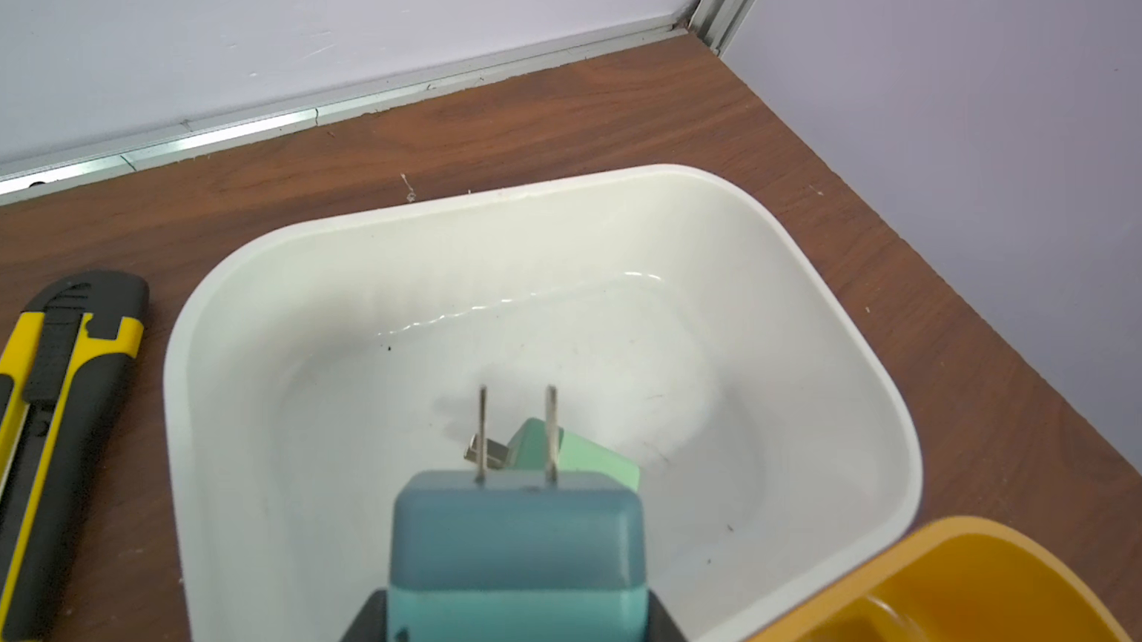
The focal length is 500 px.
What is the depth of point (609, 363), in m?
0.242
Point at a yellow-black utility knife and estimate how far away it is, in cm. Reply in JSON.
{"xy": [12, 516], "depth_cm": 15.9}
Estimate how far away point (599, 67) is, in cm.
38.0
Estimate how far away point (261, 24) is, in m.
0.258
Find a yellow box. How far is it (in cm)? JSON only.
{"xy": [967, 594], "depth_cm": 19.5}
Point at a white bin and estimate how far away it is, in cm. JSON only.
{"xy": [631, 288], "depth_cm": 26.3}
